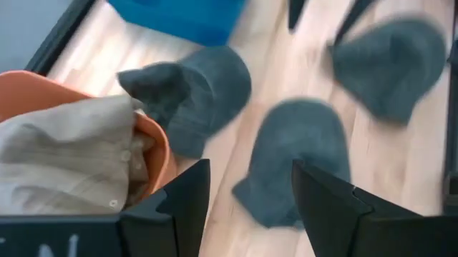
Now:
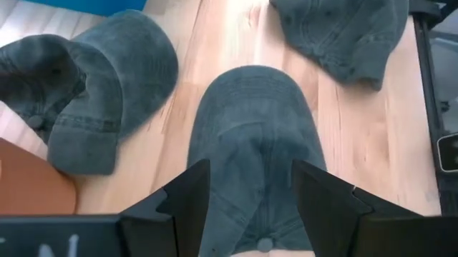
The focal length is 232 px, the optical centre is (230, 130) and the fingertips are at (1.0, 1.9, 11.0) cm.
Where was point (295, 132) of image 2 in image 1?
[332, 152]
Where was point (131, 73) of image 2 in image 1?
[220, 92]
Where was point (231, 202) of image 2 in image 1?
[280, 192]
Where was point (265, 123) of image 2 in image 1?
[310, 142]
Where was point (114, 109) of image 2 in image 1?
[208, 117]
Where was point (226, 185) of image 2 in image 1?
[278, 181]
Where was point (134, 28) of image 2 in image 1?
[225, 60]
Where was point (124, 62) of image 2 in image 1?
[217, 84]
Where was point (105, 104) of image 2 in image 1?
[204, 113]
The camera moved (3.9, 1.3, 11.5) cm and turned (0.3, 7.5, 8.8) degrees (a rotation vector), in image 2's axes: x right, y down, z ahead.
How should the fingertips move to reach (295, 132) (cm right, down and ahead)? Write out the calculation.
Match in image 1: (332, 152)
Lens distortion: small
With the camera's turn undone = (332, 152) rotated by (-0.3, -7.5, -8.8) degrees = (300, 139)
Disparity in y = 139 - 132 = 7 px, too small to triangulate
Estimated depth ≈ 24.5 cm
Right of the camera = (x - centre x) · depth / focal length = (295 - 230) · 24.5 / 232 = 6.9 cm
Down from the camera = (y - centre y) · depth / focal length = (132 - 130) · 24.5 / 232 = 0.2 cm
Offset = (right, down, depth) - fingertips = (6.9, 0.2, 24.5) - (1.0, 1.9, 11.0) = (5.9, -1.7, 13.5) cm
If I closed now, would that point be between the fingertips? no
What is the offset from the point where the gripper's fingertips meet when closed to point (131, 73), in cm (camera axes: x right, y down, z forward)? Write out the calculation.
Match in image 1: (220, 92)
Lens distortion: small
With the camera's turn undone = (220, 92) rotated by (-0.3, -7.5, -8.8) degrees = (184, 97)
Disparity in x = 184 - 131 = 53 px
Pixels from centre = 184 - 230 = -46 px
Depth = (focal length · move right - pixels from centre · move ahead) / disparity = (232 · 3.9 - (-46) · 11.5) / 53 = (904.8 - (-529)) / 53 = 1433.8 / 53 = 27.1 cm
Right of the camera ≈ -11.7 cm
Down from the camera ≈ -6.8 cm
Offset = (right, down, depth) - fingertips = (-11.7, -6.8, 27.1) - (1.0, 1.9, 11.0) = (-12.7, -8.7, 16.1) cm
If I closed now, would that point be between the fingertips? no
